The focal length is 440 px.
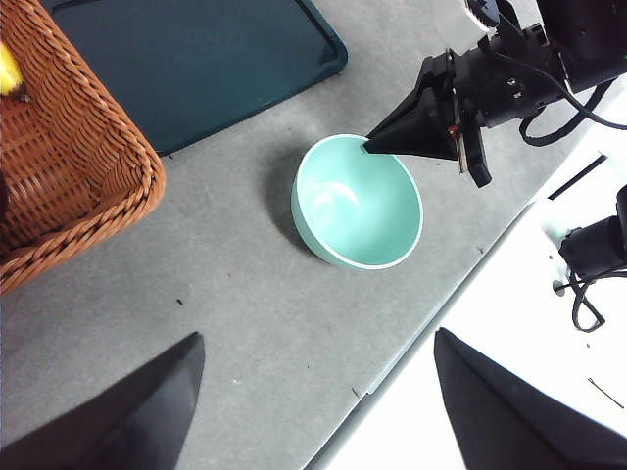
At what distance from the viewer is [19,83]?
305mm

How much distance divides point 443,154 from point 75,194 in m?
0.282

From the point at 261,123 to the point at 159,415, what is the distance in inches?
14.14

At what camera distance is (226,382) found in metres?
0.327

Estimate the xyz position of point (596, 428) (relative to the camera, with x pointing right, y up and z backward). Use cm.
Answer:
(4.6, -3.2, -7.4)

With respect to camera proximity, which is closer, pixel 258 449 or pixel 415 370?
pixel 258 449

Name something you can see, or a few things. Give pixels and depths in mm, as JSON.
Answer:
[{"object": "bowl", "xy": [357, 201], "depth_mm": 432}, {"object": "basket", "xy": [78, 166], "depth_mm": 324}]

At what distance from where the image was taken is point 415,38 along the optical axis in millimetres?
574

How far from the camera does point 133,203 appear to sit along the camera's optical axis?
0.279m

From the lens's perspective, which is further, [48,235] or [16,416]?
[48,235]

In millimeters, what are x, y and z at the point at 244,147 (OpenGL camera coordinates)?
(-70, 81, -406)

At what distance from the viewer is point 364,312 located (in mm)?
399

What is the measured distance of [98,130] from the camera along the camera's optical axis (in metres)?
0.302

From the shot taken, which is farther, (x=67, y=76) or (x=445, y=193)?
(x=445, y=193)

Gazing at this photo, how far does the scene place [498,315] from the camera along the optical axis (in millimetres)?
463

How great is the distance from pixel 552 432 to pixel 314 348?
30.3cm

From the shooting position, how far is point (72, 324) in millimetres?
299

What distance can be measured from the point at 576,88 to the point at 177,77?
316 millimetres
